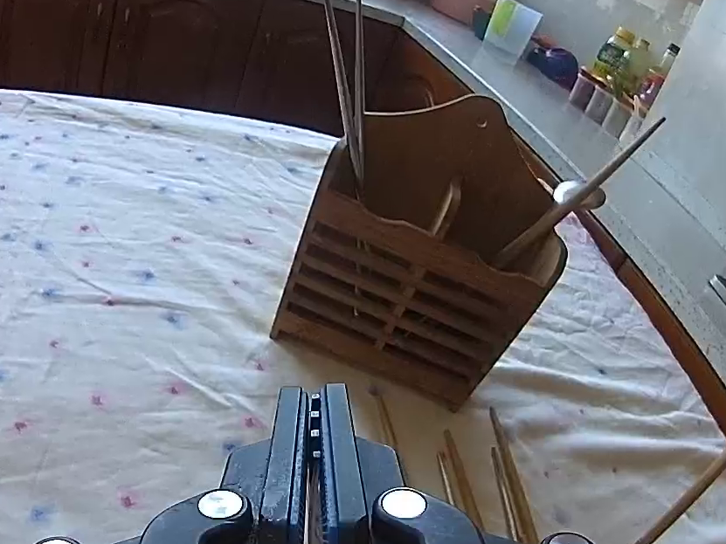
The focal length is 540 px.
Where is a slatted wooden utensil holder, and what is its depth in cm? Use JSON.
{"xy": [411, 285], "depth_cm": 30.8}
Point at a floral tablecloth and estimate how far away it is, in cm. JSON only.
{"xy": [51, 285], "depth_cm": 32.8}
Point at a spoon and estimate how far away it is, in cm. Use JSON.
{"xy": [573, 201], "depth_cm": 29.7}
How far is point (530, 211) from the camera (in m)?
0.33
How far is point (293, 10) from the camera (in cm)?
122.4
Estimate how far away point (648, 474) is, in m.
0.35
